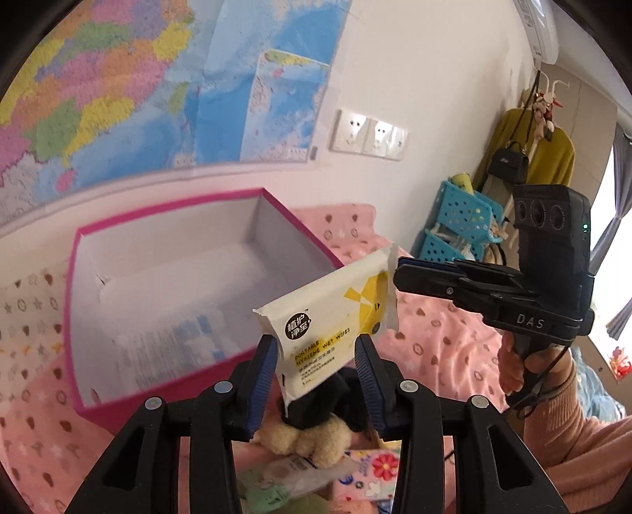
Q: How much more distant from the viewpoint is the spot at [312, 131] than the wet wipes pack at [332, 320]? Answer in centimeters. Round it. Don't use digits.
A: Twenty-three centimetres.
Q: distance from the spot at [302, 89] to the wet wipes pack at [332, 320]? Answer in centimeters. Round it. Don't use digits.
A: Thirty-six centimetres.
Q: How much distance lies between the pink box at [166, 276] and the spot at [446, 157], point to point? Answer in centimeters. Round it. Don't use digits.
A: Eighty-seven centimetres.
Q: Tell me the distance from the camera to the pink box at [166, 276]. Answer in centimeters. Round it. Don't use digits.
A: Thirty-one centimetres.
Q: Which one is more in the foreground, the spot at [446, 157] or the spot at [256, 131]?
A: The spot at [256, 131].
